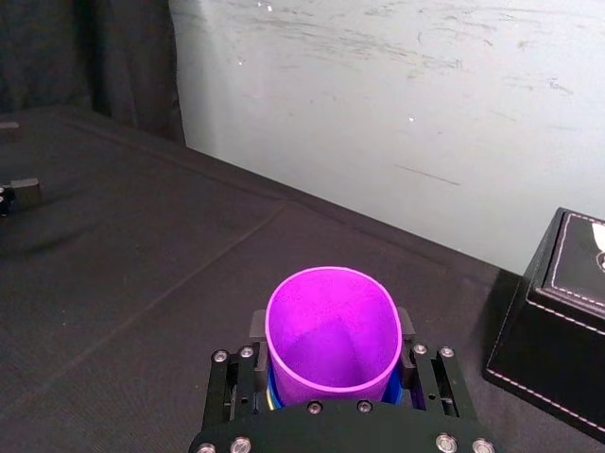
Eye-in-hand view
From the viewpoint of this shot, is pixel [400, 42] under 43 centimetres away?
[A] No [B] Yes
A
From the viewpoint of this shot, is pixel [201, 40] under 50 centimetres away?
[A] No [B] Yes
A
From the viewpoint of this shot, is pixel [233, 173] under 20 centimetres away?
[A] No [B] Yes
A
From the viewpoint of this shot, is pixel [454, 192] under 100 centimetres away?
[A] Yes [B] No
A
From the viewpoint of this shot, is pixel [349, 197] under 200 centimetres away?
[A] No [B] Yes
B
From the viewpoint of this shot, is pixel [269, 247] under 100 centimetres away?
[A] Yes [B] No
A
